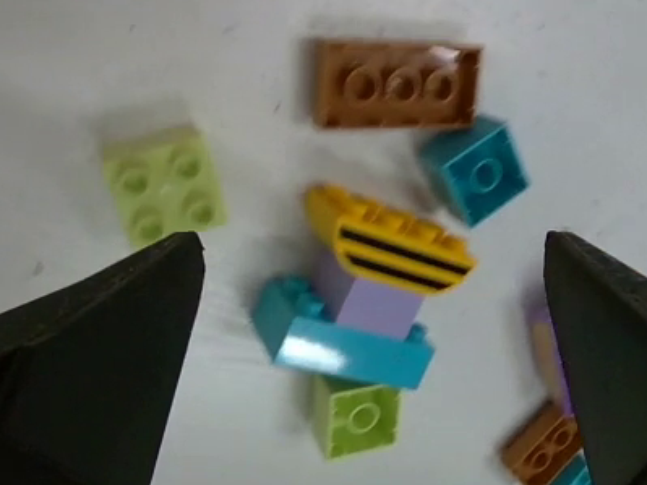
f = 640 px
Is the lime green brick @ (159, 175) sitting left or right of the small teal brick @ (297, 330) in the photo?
Left

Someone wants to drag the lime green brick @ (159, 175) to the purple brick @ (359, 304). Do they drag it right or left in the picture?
Right

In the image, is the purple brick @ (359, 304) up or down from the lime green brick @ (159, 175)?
Down

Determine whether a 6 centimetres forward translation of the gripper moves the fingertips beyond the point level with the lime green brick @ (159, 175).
Yes

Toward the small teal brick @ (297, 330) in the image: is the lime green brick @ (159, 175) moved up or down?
Down

